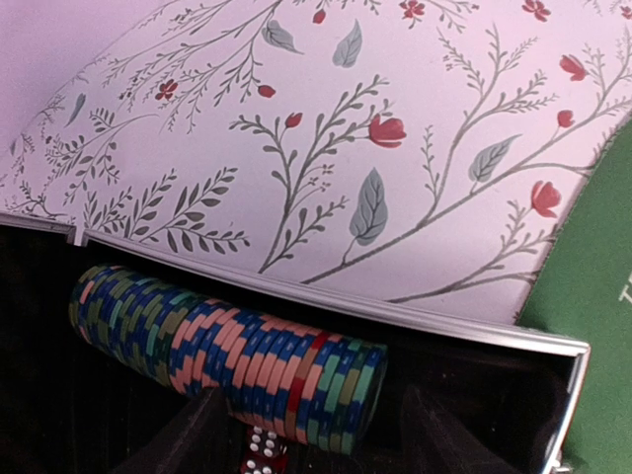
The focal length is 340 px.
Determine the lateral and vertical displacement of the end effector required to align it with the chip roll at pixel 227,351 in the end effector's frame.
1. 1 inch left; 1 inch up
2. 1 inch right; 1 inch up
1.
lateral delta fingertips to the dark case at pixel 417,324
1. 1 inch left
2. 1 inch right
2.
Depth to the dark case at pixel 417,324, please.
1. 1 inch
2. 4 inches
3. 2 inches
2.
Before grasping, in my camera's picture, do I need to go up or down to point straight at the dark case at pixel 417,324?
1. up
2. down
1.
